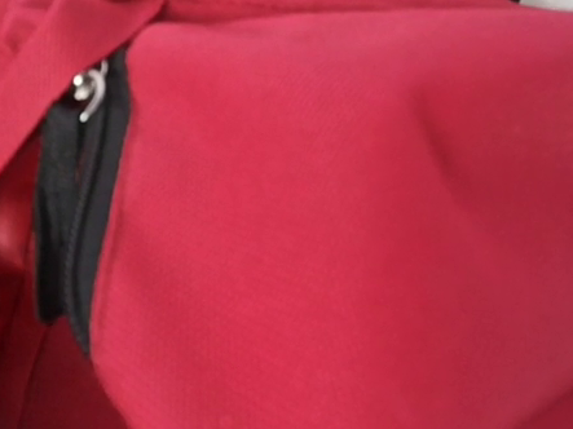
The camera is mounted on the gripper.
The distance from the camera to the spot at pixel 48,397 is 24 cm.
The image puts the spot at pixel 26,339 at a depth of 24 cm.
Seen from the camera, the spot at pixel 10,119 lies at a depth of 14 cm.
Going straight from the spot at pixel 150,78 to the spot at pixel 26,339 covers 14 cm.
